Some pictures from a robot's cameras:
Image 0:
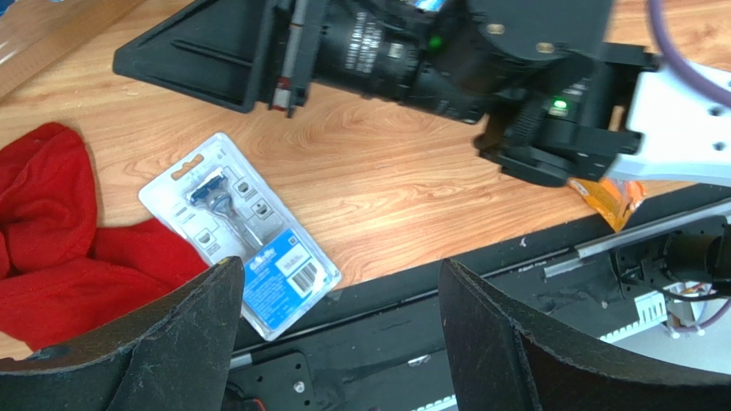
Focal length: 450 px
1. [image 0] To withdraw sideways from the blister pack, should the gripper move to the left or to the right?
right
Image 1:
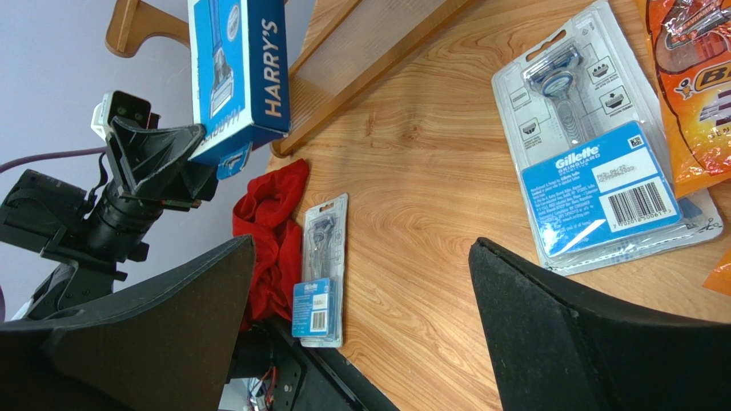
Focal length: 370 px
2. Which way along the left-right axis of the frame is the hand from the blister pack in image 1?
left
